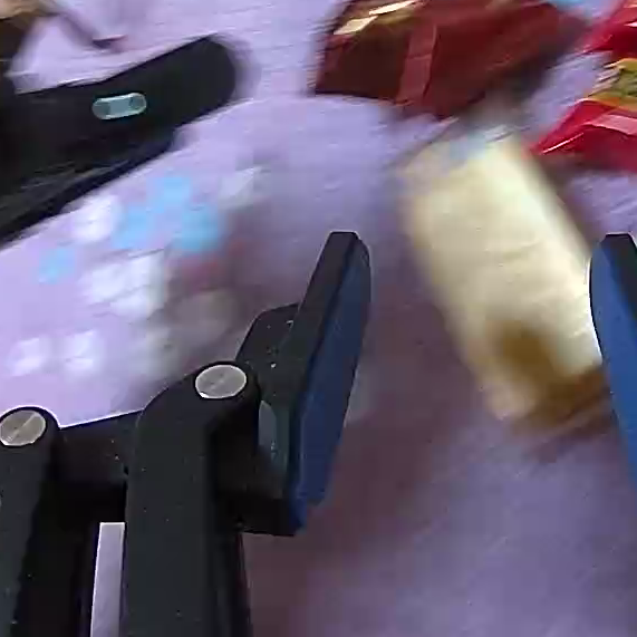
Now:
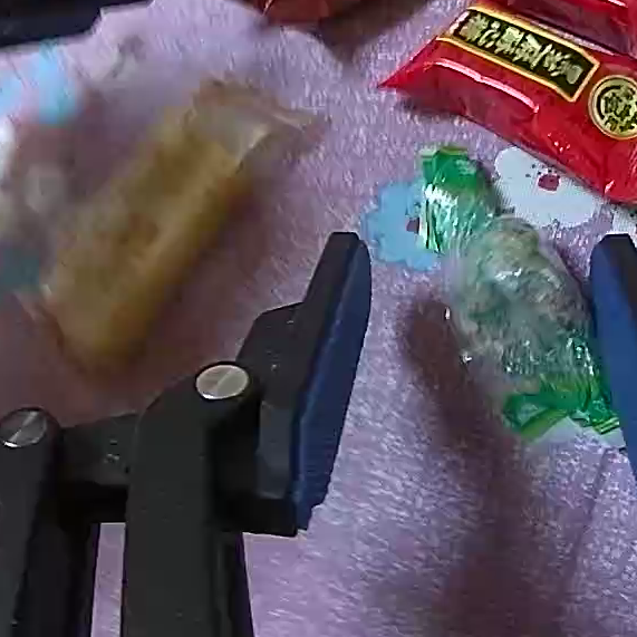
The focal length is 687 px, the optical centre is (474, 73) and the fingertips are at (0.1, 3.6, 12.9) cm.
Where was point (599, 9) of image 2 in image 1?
out of view
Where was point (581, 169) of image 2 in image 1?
out of view
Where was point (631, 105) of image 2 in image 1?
out of view
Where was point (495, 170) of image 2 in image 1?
out of view
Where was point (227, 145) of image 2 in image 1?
[394, 241]
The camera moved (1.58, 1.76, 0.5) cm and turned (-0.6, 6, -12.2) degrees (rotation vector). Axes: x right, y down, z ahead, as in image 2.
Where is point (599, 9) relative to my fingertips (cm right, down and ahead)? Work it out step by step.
Same point in image 1: out of view, so can't triangulate
Depth ≈ 14.6 cm
Right of the camera = (x − centre x) × depth ÷ focal length = (599 − 474) × 14.6 ÷ 687 = 2.7 cm
Down from the camera = (y − centre y) × depth ÷ focal length = (9 − 73) × 14.6 ÷ 687 = -1.4 cm
From the fingertips = (right, down, depth) − fingertips = (2.7, -1.4, 14.6) − (0.1, 3.6, 12.9) = (2.6, -5.0, 1.7) cm
Would closing now pinch that exact spot? no
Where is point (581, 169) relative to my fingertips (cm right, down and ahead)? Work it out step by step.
Same point in image 1: out of view, so can't triangulate
Depth ≈ 13.4 cm
Right of the camera = (x − centre x) × depth ÷ focal length = (581 − 474) × 13.4 ÷ 687 = 2.1 cm
Down from the camera = (y − centre y) × depth ÷ focal length = (169 − 73) × 13.4 ÷ 687 = 1.9 cm
From the fingertips = (right, down, depth) − fingertips = (2.1, 1.9, 13.4) − (0.1, 3.6, 12.9) = (2.0, -1.7, 0.5) cm
Would closing now pinch that exact spot? maybe
